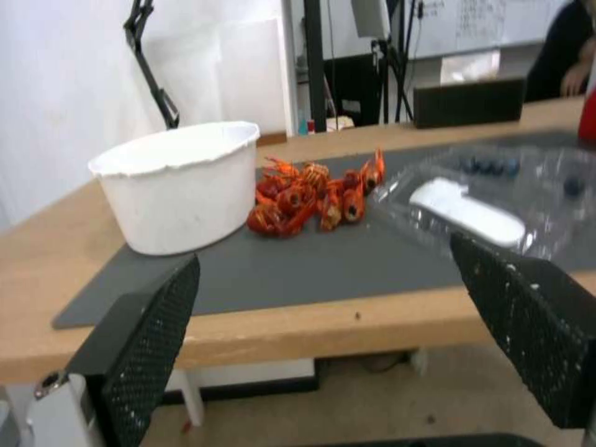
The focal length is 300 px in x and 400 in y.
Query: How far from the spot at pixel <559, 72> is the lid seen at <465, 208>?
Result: 186.5 cm.
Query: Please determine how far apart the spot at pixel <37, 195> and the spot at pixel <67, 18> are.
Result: 40.2 cm.
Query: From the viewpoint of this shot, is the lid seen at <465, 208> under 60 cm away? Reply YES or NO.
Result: YES.
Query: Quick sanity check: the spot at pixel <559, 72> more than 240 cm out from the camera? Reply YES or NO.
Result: NO.
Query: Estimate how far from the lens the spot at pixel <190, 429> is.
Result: 110.4 cm.
